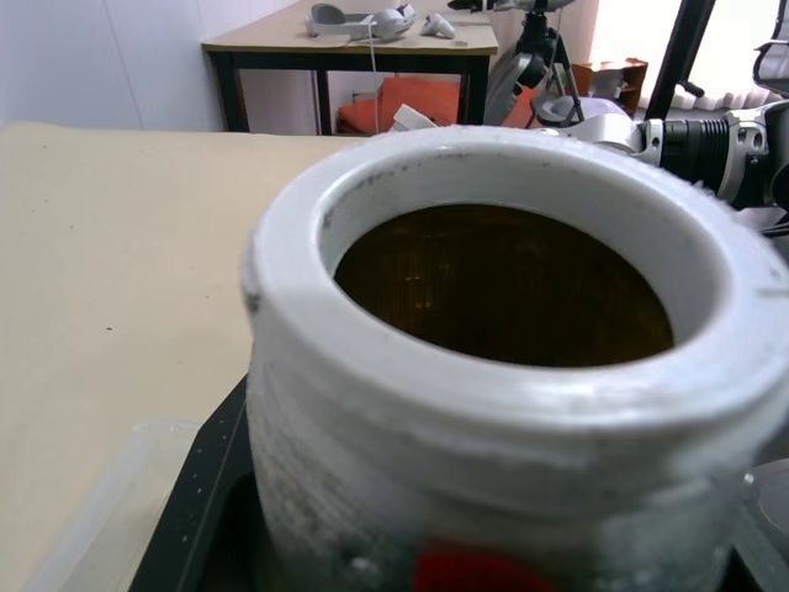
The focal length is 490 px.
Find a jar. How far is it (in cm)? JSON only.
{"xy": [407, 450], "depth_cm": 5.0}
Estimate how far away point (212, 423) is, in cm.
7.3
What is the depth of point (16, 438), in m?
0.298
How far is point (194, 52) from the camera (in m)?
1.047
